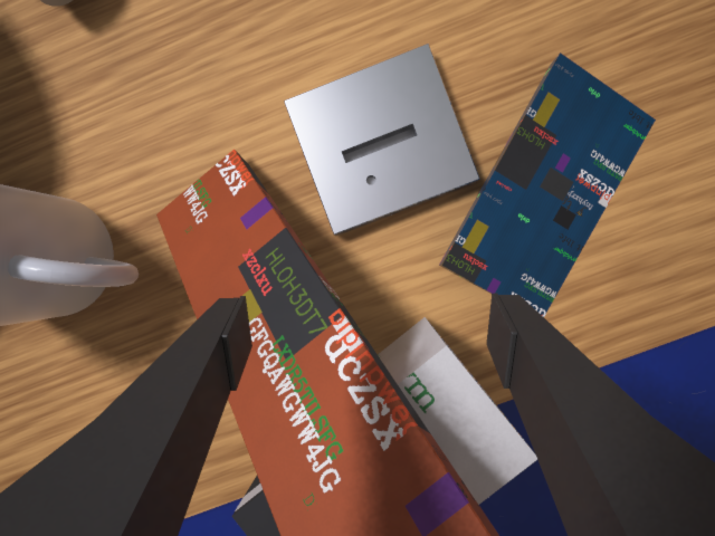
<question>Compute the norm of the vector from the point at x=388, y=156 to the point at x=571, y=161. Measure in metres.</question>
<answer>About 0.099 metres</answer>
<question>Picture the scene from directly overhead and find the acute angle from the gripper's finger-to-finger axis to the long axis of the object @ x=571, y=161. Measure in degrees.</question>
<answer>About 60 deg</answer>
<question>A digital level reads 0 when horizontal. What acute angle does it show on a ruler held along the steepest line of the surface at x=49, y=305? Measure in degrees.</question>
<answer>About 90 deg</answer>
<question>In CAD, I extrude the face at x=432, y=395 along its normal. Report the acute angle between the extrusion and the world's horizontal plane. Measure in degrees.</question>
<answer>About 90 deg</answer>
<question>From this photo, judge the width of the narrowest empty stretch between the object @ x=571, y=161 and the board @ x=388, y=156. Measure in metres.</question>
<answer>About 0.004 metres</answer>
